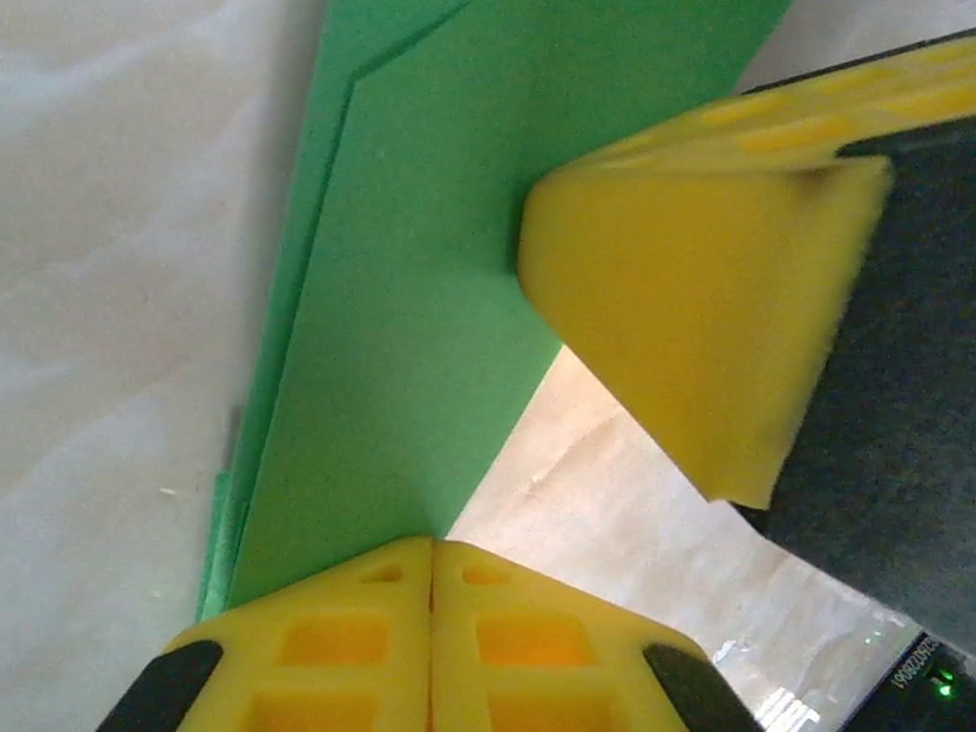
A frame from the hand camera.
How far left/right, up/down and in/out from the fingertips is the green paper at column 493, row 51? Give it in cm. No need to be exact. Right by 1 centimetre / up by 7 centimetres / forward by 1 centimetre.
